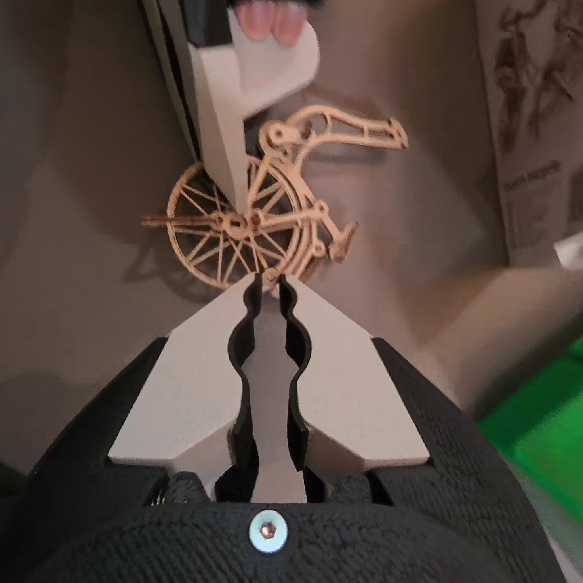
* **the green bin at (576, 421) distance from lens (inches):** 5.8
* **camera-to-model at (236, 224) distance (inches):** 6.5
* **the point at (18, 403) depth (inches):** 6.6
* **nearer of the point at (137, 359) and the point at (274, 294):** point at (137, 359)
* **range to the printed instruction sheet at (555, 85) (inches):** 5.6
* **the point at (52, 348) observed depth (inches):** 6.7
